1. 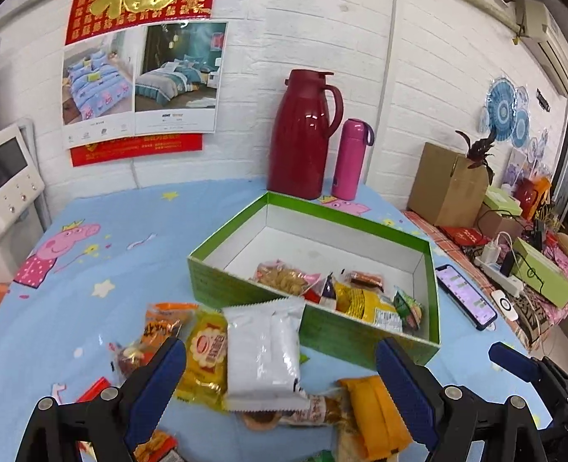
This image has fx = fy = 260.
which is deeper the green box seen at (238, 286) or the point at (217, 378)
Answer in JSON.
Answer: {"answer": "green box seen at (238, 286)"}
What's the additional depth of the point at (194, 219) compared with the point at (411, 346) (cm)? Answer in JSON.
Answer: {"answer_cm": 27.3}
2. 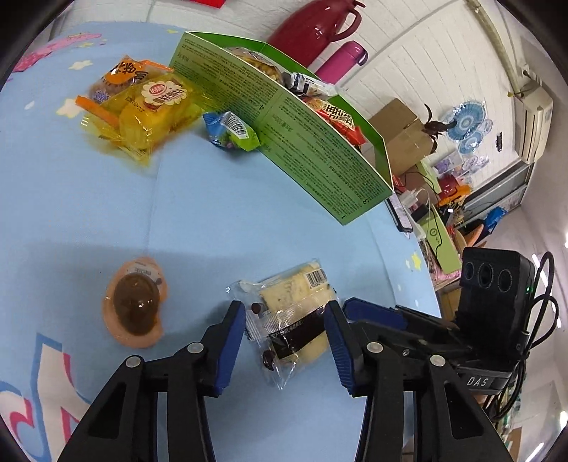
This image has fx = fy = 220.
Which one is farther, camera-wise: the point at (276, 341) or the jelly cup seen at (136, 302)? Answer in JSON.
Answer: {"answer": "point at (276, 341)"}
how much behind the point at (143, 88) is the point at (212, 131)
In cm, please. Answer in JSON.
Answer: {"answer_cm": 6.0}
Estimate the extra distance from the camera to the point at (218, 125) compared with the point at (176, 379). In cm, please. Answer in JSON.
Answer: {"answer_cm": 10.1}
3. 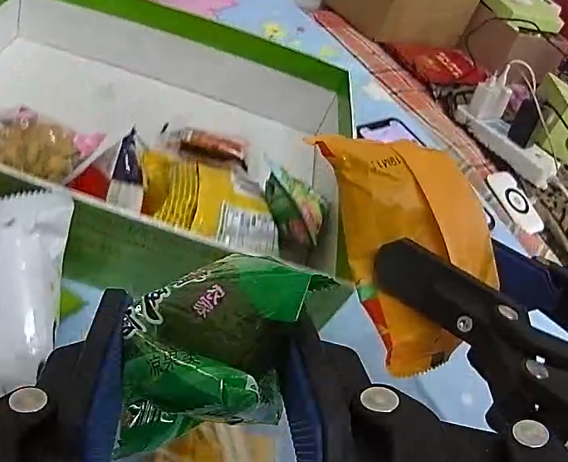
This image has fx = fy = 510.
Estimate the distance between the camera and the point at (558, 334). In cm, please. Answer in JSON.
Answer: {"answer_cm": 32.2}
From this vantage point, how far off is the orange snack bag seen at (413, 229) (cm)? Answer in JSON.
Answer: {"answer_cm": 16.8}
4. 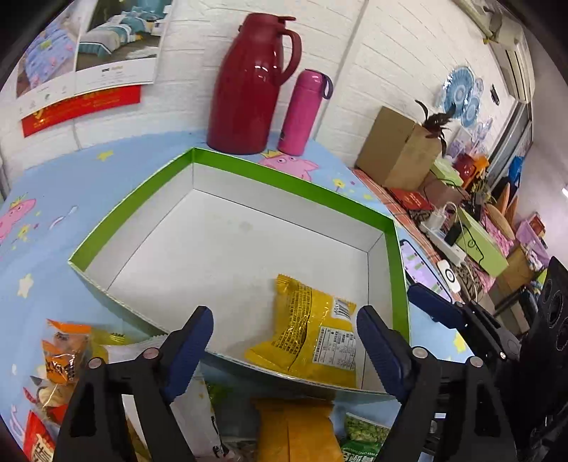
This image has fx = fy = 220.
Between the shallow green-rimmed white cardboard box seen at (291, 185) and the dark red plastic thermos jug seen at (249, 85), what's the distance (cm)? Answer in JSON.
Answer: {"answer_cm": 23.1}
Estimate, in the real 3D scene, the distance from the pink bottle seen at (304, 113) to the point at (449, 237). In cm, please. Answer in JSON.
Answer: {"answer_cm": 52.7}
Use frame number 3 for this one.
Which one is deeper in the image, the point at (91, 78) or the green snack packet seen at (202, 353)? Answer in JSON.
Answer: {"answer": "point at (91, 78)"}
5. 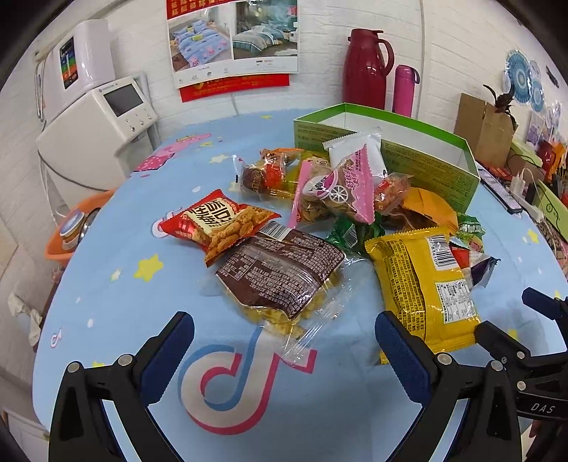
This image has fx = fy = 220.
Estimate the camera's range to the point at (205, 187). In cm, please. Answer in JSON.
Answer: {"answer_cm": 30.2}
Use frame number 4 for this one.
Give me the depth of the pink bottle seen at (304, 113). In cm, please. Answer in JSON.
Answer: {"answer_cm": 37.9}
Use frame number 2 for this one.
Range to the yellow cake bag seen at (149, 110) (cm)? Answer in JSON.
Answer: {"answer_cm": 10.2}
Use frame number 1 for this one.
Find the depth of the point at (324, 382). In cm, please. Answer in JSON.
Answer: {"answer_cm": 22.3}
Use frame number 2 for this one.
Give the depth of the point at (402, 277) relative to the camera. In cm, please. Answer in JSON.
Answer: {"answer_cm": 28.3}
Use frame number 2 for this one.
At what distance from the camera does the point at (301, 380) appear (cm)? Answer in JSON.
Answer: {"answer_cm": 12.8}
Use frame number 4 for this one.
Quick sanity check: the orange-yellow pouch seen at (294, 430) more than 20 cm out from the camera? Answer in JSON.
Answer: {"answer": false}
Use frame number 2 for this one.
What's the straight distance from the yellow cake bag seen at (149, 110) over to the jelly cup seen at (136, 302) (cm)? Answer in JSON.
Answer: {"answer_cm": 12.0}
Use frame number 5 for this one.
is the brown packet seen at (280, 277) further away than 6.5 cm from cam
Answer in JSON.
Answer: {"answer": true}
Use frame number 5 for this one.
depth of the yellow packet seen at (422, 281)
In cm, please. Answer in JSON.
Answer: {"answer_cm": 13.3}
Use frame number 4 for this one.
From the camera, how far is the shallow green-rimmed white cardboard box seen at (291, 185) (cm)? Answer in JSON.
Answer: {"answer_cm": 25.5}
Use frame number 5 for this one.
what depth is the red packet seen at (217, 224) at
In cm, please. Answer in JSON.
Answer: {"answer_cm": 19.4}
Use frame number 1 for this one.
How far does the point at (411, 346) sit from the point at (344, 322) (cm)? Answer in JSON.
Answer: {"answer_cm": 6.9}
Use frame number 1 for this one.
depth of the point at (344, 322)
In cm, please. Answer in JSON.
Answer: {"answer_cm": 21.9}
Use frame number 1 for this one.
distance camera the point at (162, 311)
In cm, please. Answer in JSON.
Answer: {"answer_cm": 24.0}
